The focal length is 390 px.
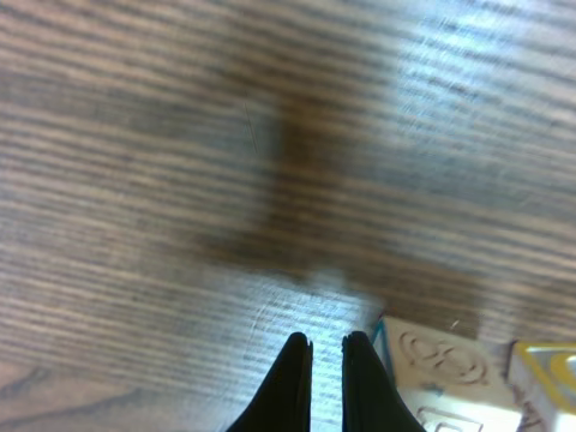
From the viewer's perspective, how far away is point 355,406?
2.48 inches

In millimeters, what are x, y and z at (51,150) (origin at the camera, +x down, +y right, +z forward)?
(-18, -64, 111)

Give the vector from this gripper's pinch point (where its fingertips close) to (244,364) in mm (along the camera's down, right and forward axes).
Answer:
(12, -21, 27)

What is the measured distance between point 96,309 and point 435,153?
0.108 meters

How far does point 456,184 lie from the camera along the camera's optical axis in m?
0.099

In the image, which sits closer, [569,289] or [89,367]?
[569,289]

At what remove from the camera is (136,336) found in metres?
0.124

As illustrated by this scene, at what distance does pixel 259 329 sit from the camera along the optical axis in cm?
11.8

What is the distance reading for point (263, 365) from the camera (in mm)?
121

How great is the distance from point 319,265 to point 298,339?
1.04 inches

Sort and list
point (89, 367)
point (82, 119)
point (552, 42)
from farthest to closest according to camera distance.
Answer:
point (89, 367) → point (82, 119) → point (552, 42)

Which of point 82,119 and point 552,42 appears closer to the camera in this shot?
point 552,42

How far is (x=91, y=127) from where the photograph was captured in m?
0.107

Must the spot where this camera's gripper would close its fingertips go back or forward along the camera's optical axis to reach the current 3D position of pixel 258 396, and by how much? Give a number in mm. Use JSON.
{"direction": "back", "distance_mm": 29}

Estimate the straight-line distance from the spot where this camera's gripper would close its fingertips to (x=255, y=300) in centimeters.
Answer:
2.8

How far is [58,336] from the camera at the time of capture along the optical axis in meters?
0.127

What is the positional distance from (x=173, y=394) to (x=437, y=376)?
83 mm

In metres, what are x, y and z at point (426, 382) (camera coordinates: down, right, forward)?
(0.040, 0.033, 0.090)

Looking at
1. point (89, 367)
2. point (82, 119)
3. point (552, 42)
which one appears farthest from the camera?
point (89, 367)

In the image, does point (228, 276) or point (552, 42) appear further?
point (228, 276)

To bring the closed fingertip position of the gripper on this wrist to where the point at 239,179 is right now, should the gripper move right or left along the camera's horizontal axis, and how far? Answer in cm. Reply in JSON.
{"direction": "left", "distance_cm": 2.0}

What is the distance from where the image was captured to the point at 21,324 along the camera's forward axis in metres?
0.128

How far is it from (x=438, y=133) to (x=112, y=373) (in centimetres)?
12.2

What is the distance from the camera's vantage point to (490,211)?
0.327 feet

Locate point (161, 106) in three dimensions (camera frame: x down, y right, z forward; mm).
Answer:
(-28, -32, 104)

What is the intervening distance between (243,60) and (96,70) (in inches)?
1.49

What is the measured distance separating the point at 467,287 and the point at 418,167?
0.038 metres
